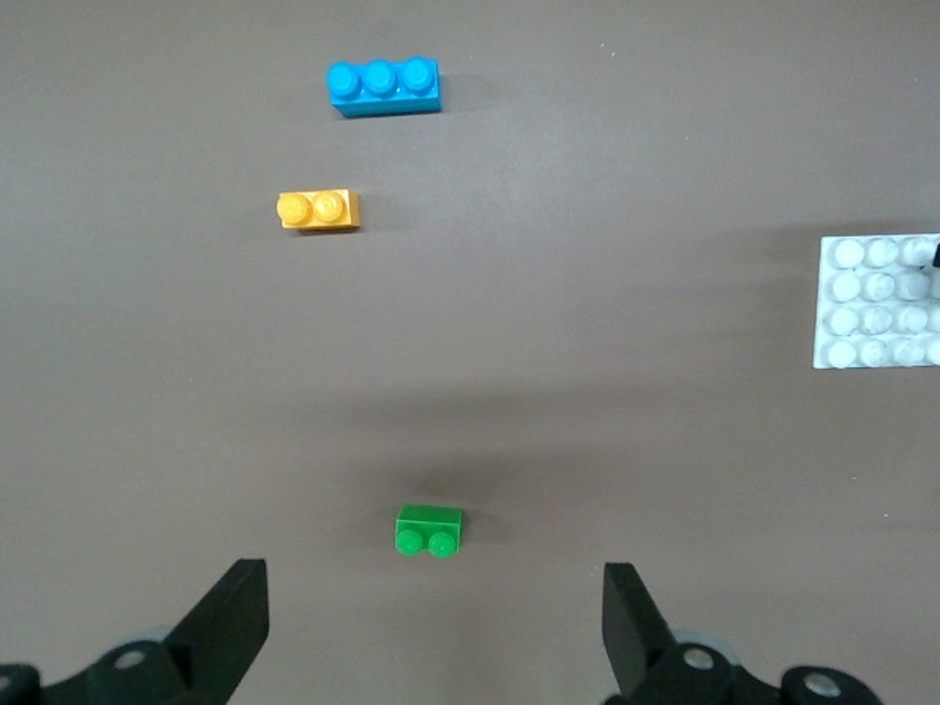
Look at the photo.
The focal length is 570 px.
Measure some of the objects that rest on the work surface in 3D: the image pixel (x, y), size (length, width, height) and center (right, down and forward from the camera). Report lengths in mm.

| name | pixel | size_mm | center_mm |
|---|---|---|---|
| blue toy brick | [379, 87] | [93, 36, 55] | [-73, -231, 504] |
| yellow toy brick | [335, 209] | [63, 33, 51] | [-135, -128, 523] |
| green toy brick | [436, 530] | [62, 32, 49] | [-40, 176, 567] |

